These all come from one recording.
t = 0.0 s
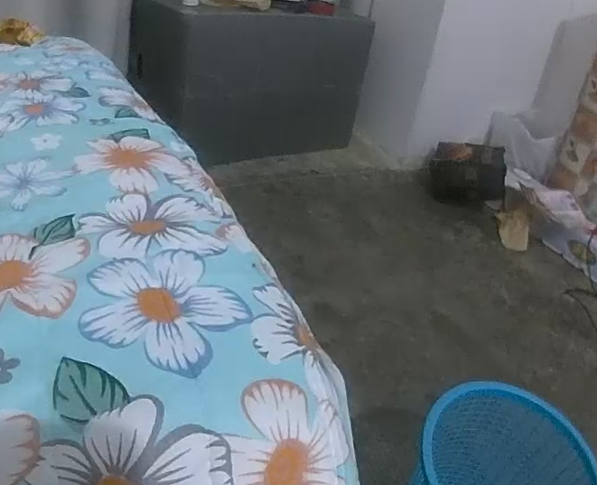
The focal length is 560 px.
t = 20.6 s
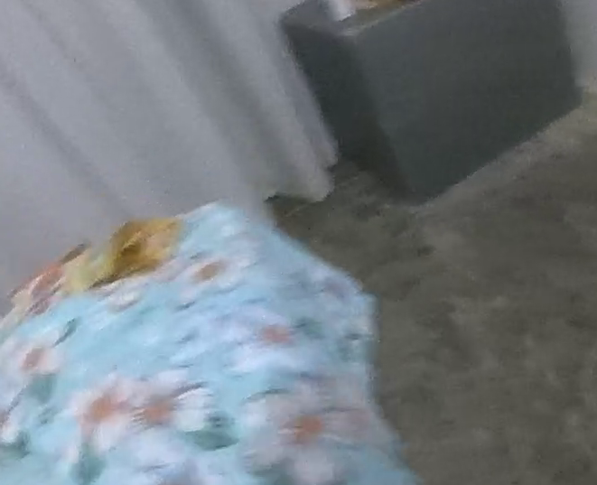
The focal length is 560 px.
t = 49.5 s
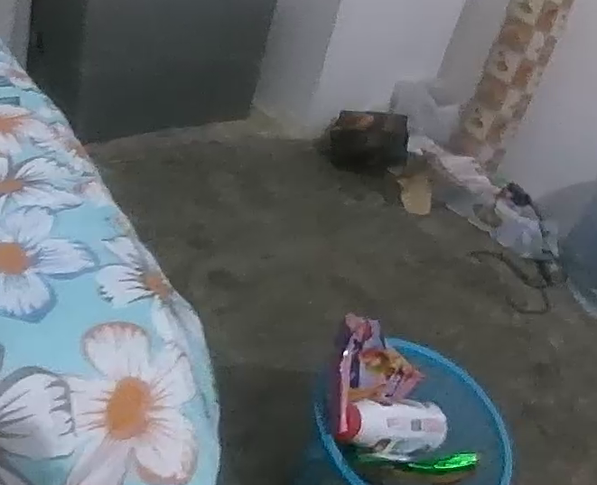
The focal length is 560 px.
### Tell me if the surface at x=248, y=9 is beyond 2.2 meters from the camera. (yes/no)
No.

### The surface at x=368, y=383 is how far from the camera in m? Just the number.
0.674

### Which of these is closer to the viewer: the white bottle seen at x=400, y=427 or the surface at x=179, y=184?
white bottle seen at x=400, y=427

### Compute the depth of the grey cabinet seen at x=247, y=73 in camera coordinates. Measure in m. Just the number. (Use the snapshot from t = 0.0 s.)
1.333

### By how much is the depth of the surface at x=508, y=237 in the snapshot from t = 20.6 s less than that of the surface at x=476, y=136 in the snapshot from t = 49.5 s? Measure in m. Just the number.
0.659

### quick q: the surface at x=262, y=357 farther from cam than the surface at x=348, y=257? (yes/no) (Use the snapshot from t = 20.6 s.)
No.

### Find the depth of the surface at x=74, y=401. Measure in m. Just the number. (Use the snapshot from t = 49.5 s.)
0.175

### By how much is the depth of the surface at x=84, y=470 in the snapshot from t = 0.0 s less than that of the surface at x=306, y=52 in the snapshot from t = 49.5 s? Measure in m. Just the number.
1.446

